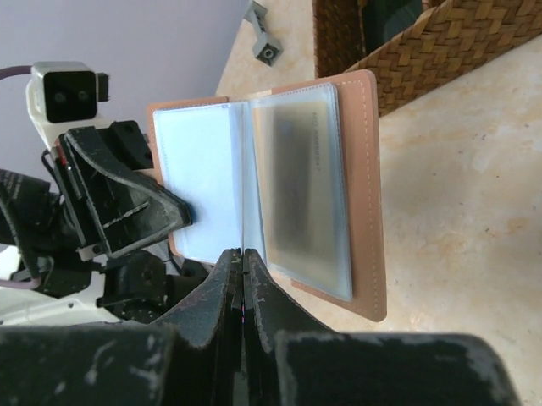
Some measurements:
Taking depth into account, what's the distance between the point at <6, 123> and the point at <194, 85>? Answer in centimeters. About 34.4 cm.
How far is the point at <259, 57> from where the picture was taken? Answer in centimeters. About 55.7 cm.
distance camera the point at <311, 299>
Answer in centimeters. About 39.3 cm.
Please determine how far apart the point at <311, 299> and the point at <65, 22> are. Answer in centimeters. About 60.3 cm.
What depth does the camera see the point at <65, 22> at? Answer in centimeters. About 59.9 cm.
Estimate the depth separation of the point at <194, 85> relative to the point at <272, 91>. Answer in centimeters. About 56.7 cm.
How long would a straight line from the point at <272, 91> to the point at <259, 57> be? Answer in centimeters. About 41.7 cm.
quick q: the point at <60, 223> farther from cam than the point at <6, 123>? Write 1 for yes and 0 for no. 0
